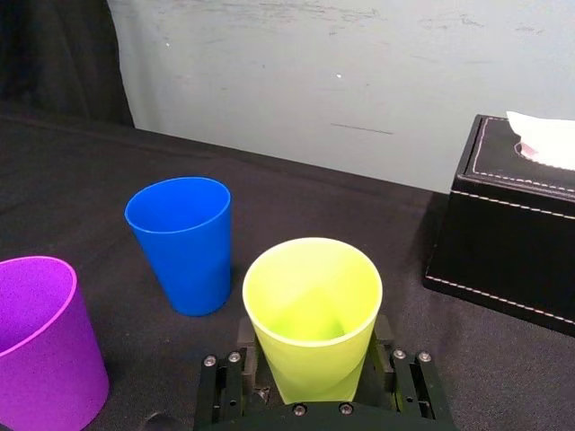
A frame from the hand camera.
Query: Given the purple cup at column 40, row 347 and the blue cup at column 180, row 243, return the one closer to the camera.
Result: purple cup
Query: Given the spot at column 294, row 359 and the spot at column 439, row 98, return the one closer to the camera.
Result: spot at column 294, row 359
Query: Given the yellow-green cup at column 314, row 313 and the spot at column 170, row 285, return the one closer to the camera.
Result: yellow-green cup at column 314, row 313
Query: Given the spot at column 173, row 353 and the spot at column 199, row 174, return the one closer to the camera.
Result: spot at column 173, row 353
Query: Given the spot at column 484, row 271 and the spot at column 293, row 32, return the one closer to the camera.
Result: spot at column 484, row 271
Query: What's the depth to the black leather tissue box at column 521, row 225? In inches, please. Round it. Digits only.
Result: 8
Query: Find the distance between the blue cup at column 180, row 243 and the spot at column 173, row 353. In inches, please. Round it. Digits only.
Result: 3
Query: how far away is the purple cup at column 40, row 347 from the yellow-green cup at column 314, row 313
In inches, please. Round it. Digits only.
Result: 5
